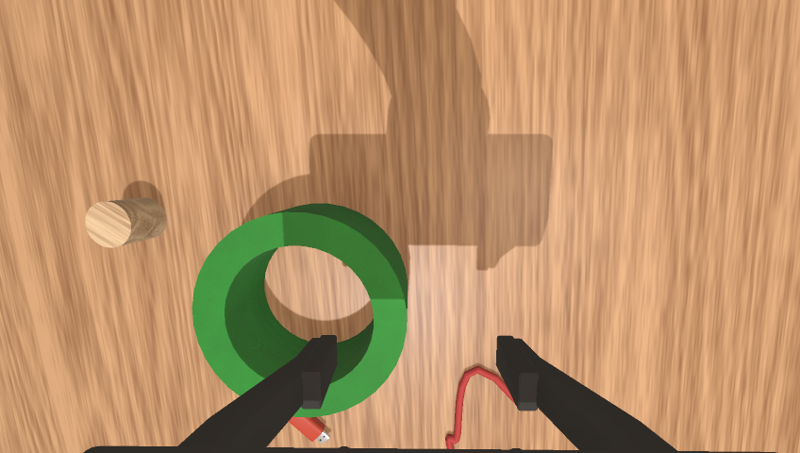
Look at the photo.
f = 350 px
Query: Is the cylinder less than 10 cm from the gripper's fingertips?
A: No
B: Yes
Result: A
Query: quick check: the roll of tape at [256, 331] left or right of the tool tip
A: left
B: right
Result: A
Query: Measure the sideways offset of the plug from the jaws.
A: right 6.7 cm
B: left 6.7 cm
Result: B
